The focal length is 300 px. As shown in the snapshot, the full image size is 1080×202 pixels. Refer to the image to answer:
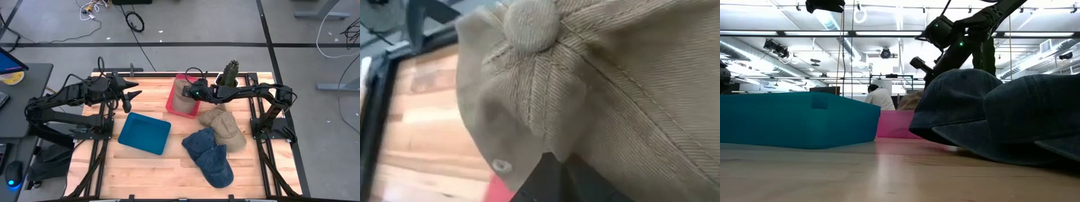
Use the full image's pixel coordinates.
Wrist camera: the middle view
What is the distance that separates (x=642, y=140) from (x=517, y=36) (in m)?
0.053

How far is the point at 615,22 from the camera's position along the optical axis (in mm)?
94

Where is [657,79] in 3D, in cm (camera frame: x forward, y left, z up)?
(10.1, -3.9, 0.7)

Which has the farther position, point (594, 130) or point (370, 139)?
point (370, 139)

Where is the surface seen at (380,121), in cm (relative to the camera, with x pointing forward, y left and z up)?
(49.0, 27.0, -3.5)

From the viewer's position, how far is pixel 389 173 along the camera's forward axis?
1.440 ft

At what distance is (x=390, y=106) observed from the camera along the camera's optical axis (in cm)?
49.7

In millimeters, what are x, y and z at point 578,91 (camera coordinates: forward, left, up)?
(95, -12, 3)

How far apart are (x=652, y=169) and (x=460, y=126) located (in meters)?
0.298

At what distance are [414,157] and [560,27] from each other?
374mm

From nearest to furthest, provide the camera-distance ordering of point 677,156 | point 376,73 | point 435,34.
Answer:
point 677,156 < point 435,34 < point 376,73

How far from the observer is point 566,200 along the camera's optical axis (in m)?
0.086

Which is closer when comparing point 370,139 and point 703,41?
point 703,41

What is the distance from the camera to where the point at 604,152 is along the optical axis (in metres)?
0.099

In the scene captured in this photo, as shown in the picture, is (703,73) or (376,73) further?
(376,73)

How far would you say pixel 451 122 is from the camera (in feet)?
1.228

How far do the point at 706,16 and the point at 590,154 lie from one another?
0.058m

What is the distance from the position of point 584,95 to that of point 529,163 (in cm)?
3.5

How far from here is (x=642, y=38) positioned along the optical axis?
0.098 meters

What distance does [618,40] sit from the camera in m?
0.098

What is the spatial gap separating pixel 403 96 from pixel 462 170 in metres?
0.215

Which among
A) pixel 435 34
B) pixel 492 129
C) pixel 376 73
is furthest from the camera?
pixel 376 73

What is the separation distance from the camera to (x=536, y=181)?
0.078 meters
